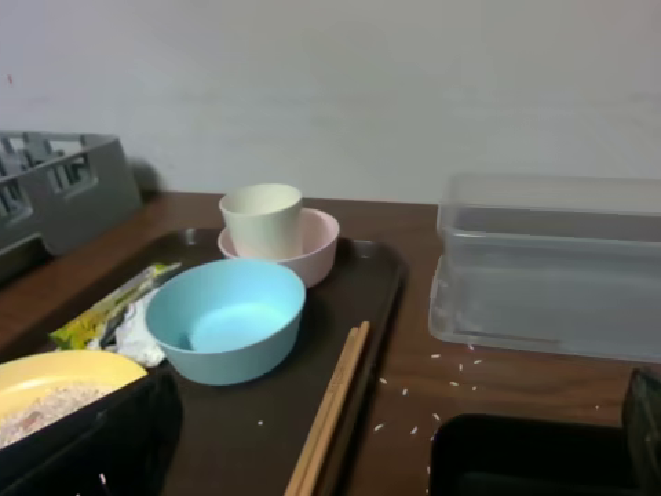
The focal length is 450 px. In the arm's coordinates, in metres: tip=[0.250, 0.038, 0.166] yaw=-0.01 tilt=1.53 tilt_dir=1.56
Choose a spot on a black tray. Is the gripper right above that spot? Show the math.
Black tray: at (237, 455)
Where the gripper would land: below the picture
Offset right in the picture ≈ -0.108 m
Offset up in the picture ≈ 0.122 m
Picture right, in the arm's axes = (cos(yaw), sin(yaw)) = (cos(-0.01), sin(-0.01)) = (1.000, -0.010)
Picture up, in the arm's axes = (-sin(yaw), cos(yaw)) = (0.010, 1.000)
Move = offset right · picture right + offset up · picture up = -0.108 · (1.000, -0.010) + 0.122 · (0.010, 1.000) = (-0.107, 0.123) m
Goal = tip + move = (0.250, 0.038) + (-0.107, 0.123) = (0.143, 0.161) m
Distance to move = √((-0.107)² + 0.123²) = 0.163 m
Lined up (within 0.02 m)? 0.163 ≥ 0.02, so no
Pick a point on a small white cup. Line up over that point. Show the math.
Small white cup: at (258, 226)
Where the gripper would land: below the picture
Offset right in the picture ≈ -0.126 m
Offset up in the picture ≈ 0.292 m
Picture right, in the arm's axes = (cos(yaw), sin(yaw)) = (cos(-0.01), sin(-0.01)) = (1.000, -0.010)
Picture up, in the arm's axes = (-sin(yaw), cos(yaw)) = (0.010, 1.000)
Move = offset right · picture right + offset up · picture up = -0.126 · (1.000, -0.010) + 0.292 · (0.010, 1.000) = (-0.123, 0.293) m
Goal = tip + move = (0.250, 0.038) + (-0.123, 0.293) = (0.127, 0.331) m
Distance to move = √((-0.123)² + 0.293²) = 0.318 m
Lined up to begin with (within 0.02 m)? 0.318 ≥ 0.02, so no
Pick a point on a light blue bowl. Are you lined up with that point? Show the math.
Light blue bowl: at (225, 309)
Where the gripper would land: below the picture
Offset right in the picture ≈ -0.156 m
Offset up in the picture ≈ 0.252 m
Picture right, in the arm's axes = (cos(yaw), sin(yaw)) = (cos(-0.01), sin(-0.01)) = (1.000, -0.010)
Picture up, in the arm's axes = (-sin(yaw), cos(yaw)) = (0.010, 1.000)
Move = offset right · picture right + offset up · picture up = -0.156 · (1.000, -0.010) + 0.252 · (0.010, 1.000) = (-0.153, 0.254) m
Goal = tip + move = (0.250, 0.038) + (-0.153, 0.254) = (0.097, 0.292) m
Distance to move = √((-0.153)² + 0.254²) = 0.297 m
Lined up (within 0.02 m)? 0.297 ≥ 0.02, so no
